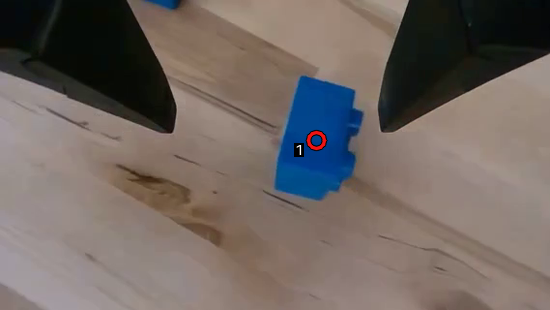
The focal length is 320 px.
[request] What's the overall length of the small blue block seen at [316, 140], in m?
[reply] 0.044 m
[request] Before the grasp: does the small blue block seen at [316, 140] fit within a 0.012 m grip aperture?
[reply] No
